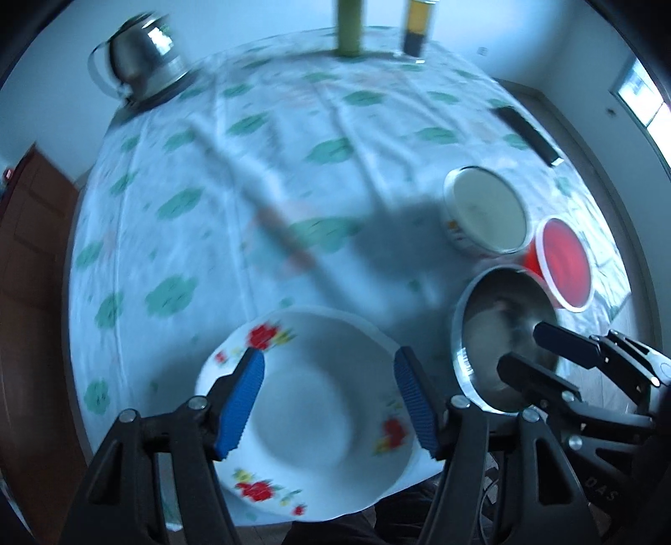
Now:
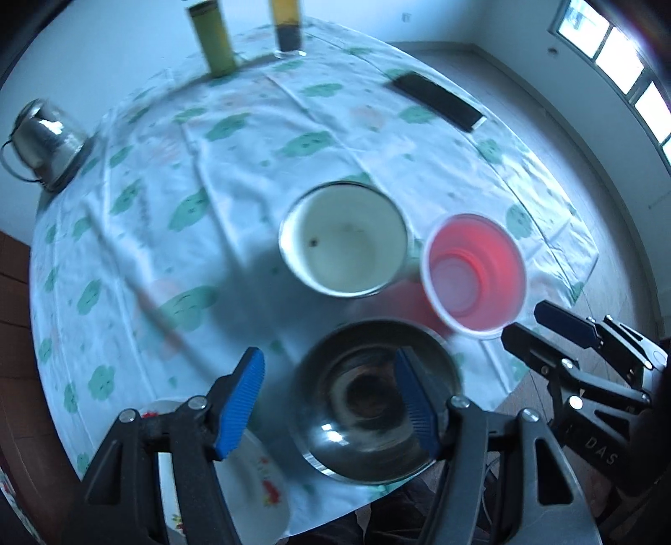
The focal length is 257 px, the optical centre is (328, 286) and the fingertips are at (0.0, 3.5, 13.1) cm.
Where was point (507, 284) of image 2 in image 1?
[579, 281]
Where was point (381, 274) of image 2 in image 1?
[501, 247]
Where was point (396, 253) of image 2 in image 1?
[517, 233]
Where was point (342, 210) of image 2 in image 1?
[475, 192]
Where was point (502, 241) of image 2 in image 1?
[579, 249]
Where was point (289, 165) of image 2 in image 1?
[426, 146]
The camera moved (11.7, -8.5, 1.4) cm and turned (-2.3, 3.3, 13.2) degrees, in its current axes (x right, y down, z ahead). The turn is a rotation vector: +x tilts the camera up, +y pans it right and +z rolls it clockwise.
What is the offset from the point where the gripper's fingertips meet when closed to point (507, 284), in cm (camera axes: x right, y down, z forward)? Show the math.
Same point in image 1: (579, 281)
Lens distortion: too large to triangulate
Depth ≈ 21.0 cm
Right of the camera ≈ 17.8 cm
Down from the camera ≈ -0.2 cm
Offset = (right, down, depth) − fingertips = (17.8, -0.2, 21.0) − (0.0, 3.5, 13.1) = (17.8, -3.7, 7.9) cm
Between the fingers? no
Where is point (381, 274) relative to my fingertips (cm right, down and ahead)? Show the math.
Same point in image 1: (501, 247)
Lens distortion: too large to triangulate
Depth ≈ 23.2 cm
Right of the camera = (x − centre x) × depth ÷ focal length = (381 − 328) × 23.2 ÷ 257 = 4.8 cm
Down from the camera = (y − centre y) × depth ÷ focal length = (274 − 286) × 23.2 ÷ 257 = -1.1 cm
Offset = (right, down, depth) − fingertips = (4.8, -1.1, 23.2) − (0.0, 3.5, 13.1) = (4.8, -4.6, 10.1) cm
Between the fingers? no
